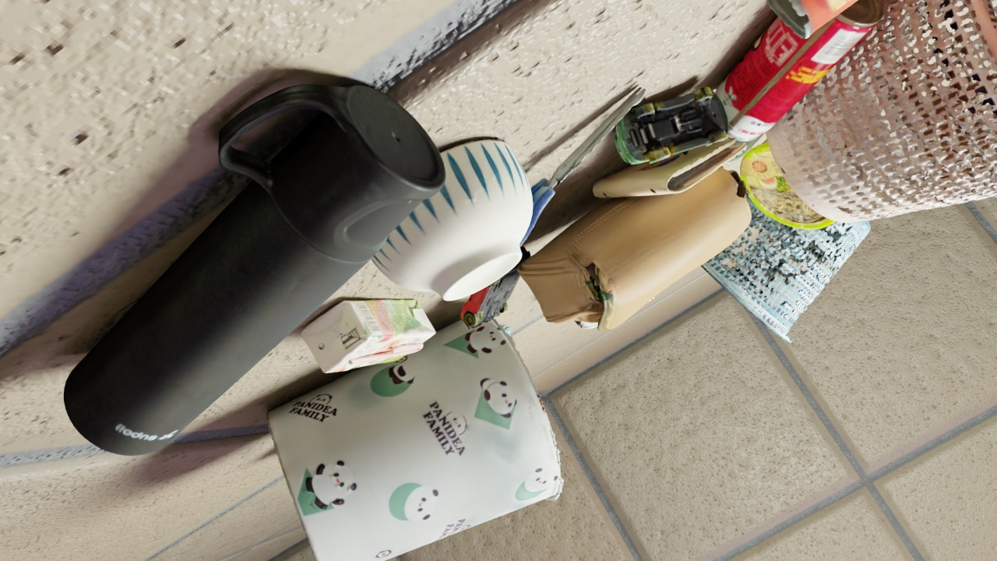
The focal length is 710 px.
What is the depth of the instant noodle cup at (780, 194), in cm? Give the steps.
Edge pixels: (747, 150), (815, 229)
True size ≈ 10.8 cm
Apparent size = √((815 - 747)² + (229 - 150)²) = 104 px
Depth = focal length × true size / apparent size = 710 × 10.8 / 104 = 73.7 cm
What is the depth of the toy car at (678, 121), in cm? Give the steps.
Edge pixels: (615, 143), (725, 110)
True size ≈ 8.7 cm
Apparent size = √((725 - 615)² + (143 - 110)²) = 115 px
Depth = focal length × true size / apparent size = 710 × 8.7 / 115 = 53.7 cm
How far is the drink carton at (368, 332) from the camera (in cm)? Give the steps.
Edge pixels: (306, 344), (429, 319)
True size ≈ 10.7 cm
Apparent size = √((429 - 306)² + (344 - 319)²) = 126 px
Depth = focal length × true size / apparent size = 710 × 10.7 / 126 = 60.3 cm
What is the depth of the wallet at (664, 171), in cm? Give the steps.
Edge pixels: (592, 190), (749, 147)
True size ≈ 13.5 cm
Apparent size = √((749 - 592)² + (190 - 147)²) = 163 px
Depth = focal length × true size / apparent size = 710 × 13.5 / 163 = 58.8 cm
